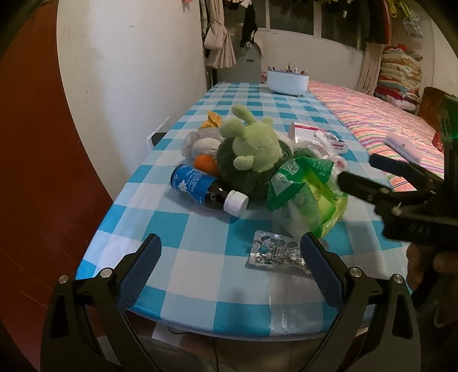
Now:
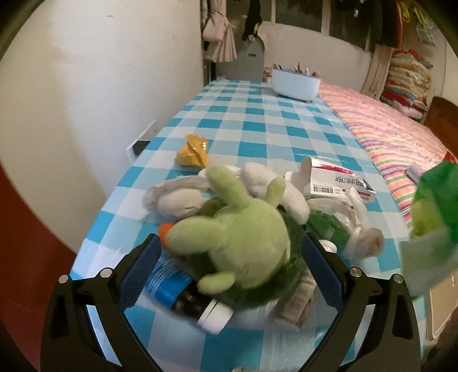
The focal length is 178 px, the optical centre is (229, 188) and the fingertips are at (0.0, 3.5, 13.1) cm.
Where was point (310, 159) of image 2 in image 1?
[293, 123]
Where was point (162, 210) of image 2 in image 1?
[194, 150]
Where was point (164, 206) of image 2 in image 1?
[197, 147]
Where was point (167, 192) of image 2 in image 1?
[199, 138]
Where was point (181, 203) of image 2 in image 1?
[208, 144]
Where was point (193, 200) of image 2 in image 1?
[216, 145]
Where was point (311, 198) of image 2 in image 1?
[295, 144]
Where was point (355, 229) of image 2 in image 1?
[323, 156]
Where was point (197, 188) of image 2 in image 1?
[217, 139]
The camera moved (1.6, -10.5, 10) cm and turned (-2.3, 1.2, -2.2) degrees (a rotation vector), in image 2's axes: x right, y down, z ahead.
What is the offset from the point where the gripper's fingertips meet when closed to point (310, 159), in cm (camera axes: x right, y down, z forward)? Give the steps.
In image 1: (293, 123)
Lens distortion: too large to triangulate
Depth ≈ 24.3 cm
Right of the camera ≈ 12.1 cm
Down from the camera ≈ -4.3 cm
From the fingertips = (right, down, depth) − fingertips = (12.1, -4.3, 24.3) − (0.0, 3.5, 13.1) = (12.1, -7.8, 11.2) cm
Would closing now pinch that exact spot? no
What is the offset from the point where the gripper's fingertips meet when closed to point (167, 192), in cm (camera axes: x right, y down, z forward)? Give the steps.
In image 1: (199, 138)
Lens distortion: small
With the camera's turn undone = (199, 138) rotated by (2.3, -1.2, 2.2) degrees = (197, 129)
Shift in y = 129 − 192 = -63 px
Pixels from centre = 129 − 188 = -59 px
Depth = (focal length × move down − pixels from centre × move ahead) ÷ shift = (178 × (-10.5) − (-59) × 10) ÷ (-63) = (-1869 − (-590)) ÷ (-63) = -1279 ÷ (-63) = 20.3 cm
Right of the camera ≈ -7.4 cm
Down from the camera ≈ 0.5 cm
From the fingertips = (right, down, depth) − fingertips = (-7.4, 0.5, 20.3) − (0.0, 3.5, 13.1) = (-7.4, -3.0, 7.2) cm
Would closing now pinch that exact spot? no
